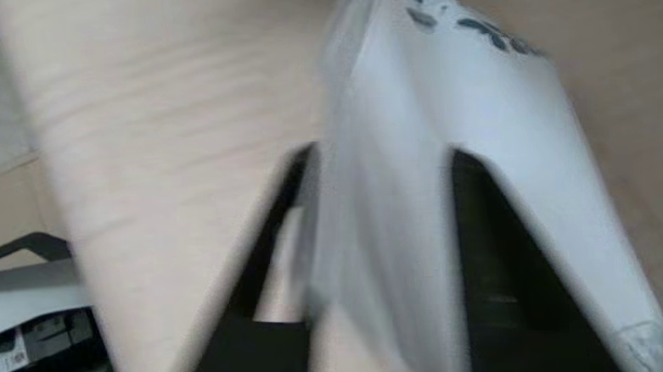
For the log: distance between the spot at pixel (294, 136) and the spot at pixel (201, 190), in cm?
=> 5.3 cm
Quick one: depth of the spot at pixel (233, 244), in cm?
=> 25.8 cm
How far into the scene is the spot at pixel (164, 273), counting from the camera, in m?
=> 0.254 m
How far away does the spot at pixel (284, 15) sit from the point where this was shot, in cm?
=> 30.2 cm
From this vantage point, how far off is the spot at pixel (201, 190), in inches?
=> 10.6 in
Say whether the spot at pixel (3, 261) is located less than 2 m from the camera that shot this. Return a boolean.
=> True
